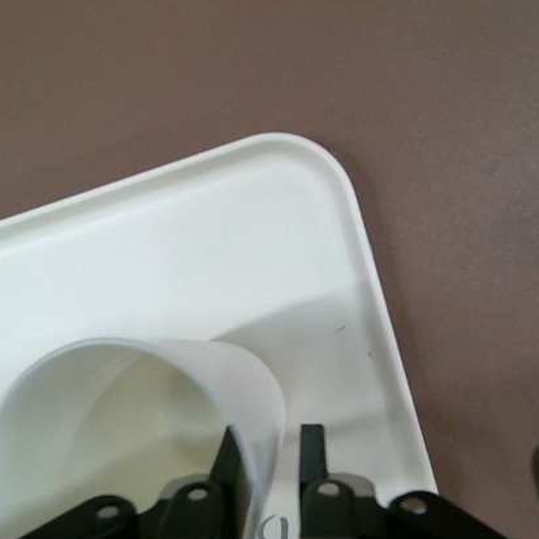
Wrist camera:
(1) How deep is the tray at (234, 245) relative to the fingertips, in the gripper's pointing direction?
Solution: 4.6 centimeters.
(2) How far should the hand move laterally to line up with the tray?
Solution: Left 1.7 centimeters.
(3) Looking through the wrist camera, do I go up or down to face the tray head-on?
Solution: Up.
